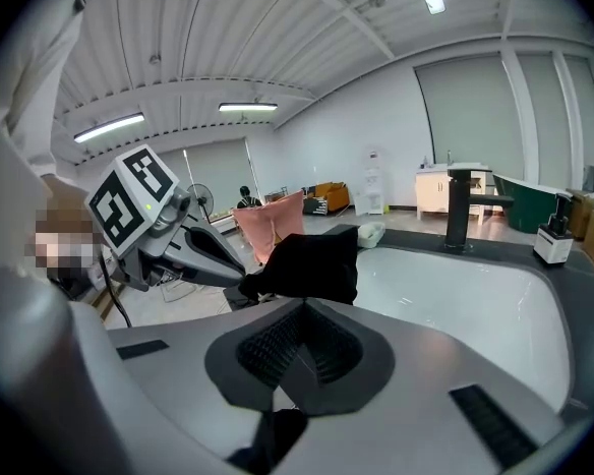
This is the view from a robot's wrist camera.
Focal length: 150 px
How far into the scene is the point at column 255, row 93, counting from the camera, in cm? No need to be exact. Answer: Maybe 205 cm.
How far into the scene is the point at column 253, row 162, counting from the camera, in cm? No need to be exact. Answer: Maybe 422 cm.
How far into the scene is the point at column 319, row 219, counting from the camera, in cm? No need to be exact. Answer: Maybe 323 cm.
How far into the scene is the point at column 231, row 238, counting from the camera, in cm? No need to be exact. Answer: Maybe 342 cm.
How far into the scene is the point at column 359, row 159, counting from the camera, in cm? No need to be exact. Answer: Maybe 278 cm.
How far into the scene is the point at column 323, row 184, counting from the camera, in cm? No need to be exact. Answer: Maybe 363 cm.
